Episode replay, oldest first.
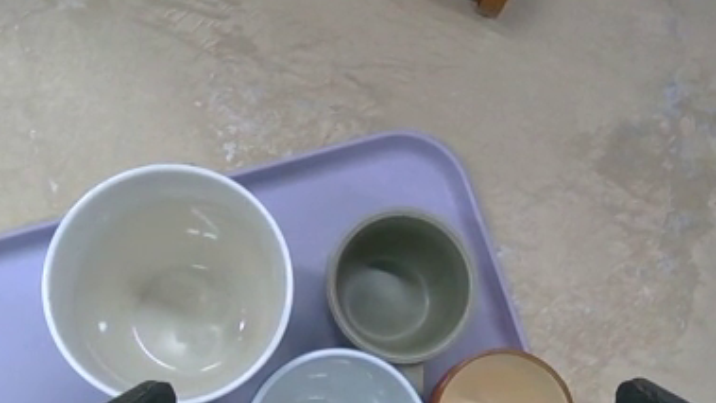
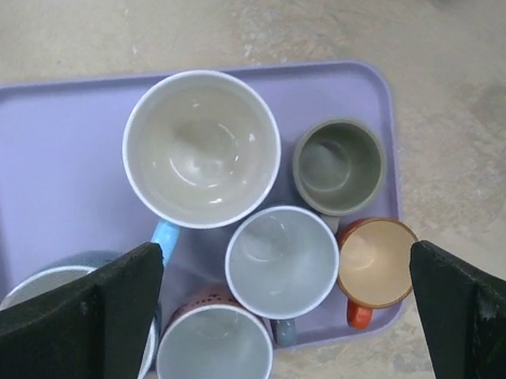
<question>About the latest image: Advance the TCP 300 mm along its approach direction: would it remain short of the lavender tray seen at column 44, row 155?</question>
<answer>No</answer>
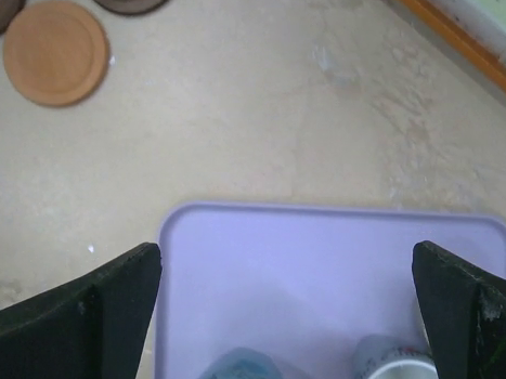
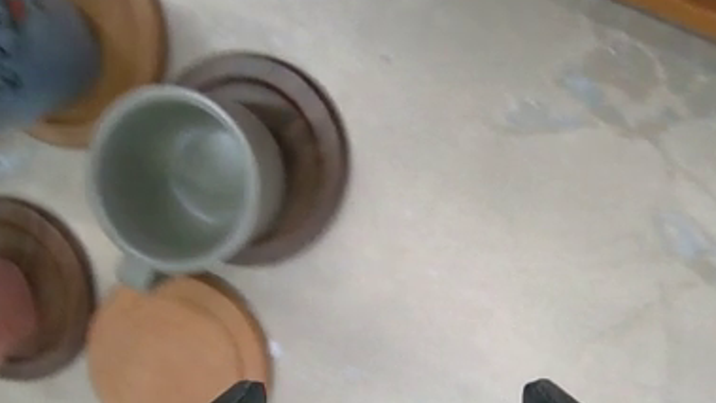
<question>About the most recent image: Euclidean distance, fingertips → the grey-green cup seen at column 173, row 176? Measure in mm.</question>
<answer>212</answer>
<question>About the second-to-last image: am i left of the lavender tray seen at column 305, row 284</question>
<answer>Yes</answer>
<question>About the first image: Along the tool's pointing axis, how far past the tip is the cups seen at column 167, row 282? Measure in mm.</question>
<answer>125</answer>
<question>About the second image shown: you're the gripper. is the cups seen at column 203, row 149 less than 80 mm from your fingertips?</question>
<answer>No</answer>
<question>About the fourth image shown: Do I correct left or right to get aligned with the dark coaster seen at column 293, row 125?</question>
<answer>left</answer>
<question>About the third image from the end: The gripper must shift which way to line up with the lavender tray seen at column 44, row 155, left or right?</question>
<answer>left</answer>
